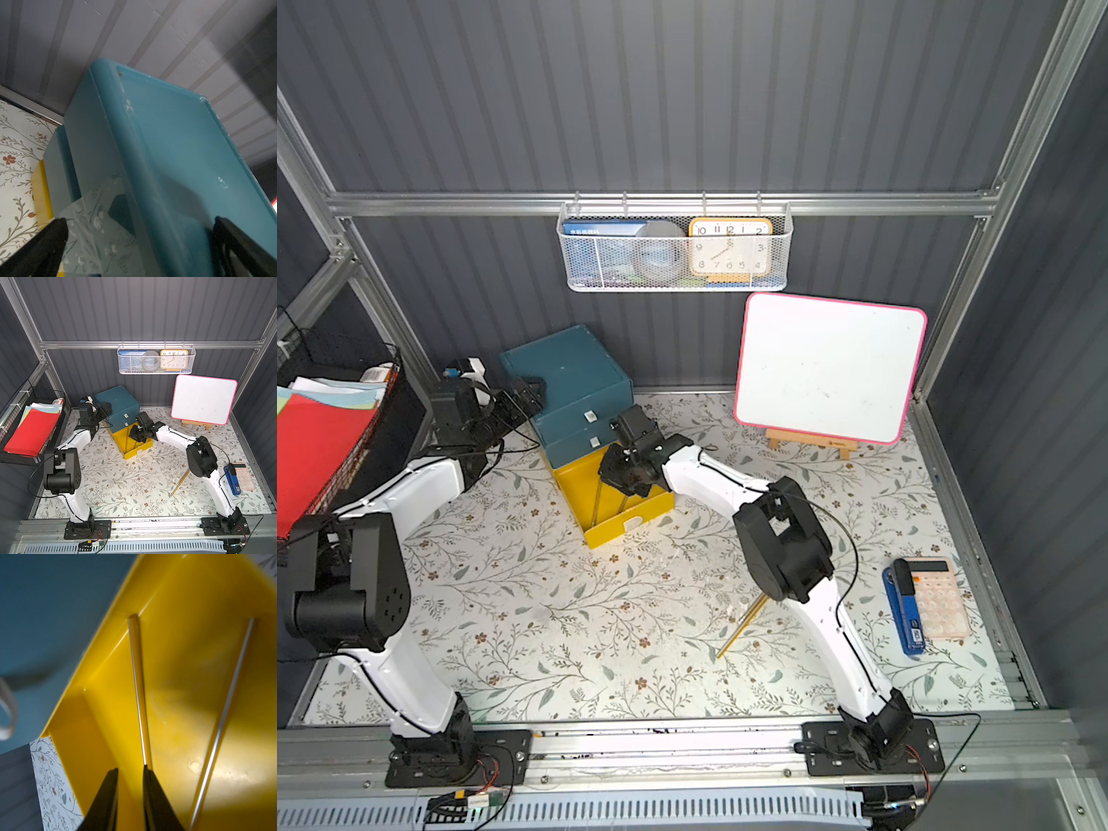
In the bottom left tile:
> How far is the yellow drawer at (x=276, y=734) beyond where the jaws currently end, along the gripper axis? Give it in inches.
Approx. 0.4 in
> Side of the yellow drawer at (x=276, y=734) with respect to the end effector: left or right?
Right
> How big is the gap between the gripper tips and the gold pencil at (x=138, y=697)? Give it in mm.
Approx. 69 mm
